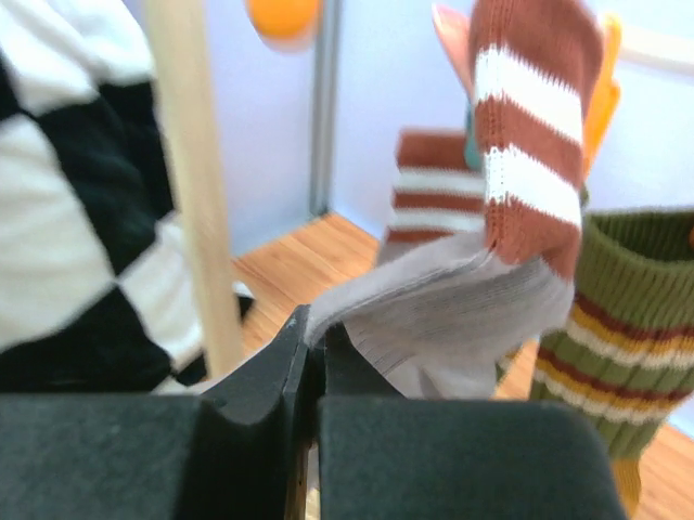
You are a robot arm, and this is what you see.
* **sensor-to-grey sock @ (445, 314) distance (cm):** 11.6
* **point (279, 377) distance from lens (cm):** 8.8
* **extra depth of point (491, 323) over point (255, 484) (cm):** 6.6
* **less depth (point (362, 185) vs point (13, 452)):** point (13, 452)
